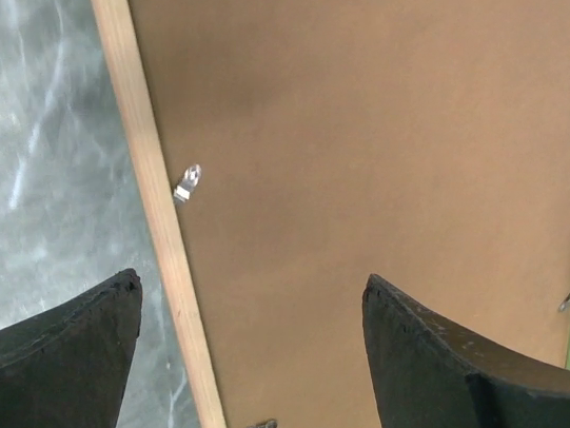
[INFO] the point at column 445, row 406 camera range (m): 0.079
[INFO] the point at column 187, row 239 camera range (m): 0.241
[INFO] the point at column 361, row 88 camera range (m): 0.254
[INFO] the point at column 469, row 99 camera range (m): 0.284
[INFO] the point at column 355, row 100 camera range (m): 0.255
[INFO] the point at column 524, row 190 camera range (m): 0.324
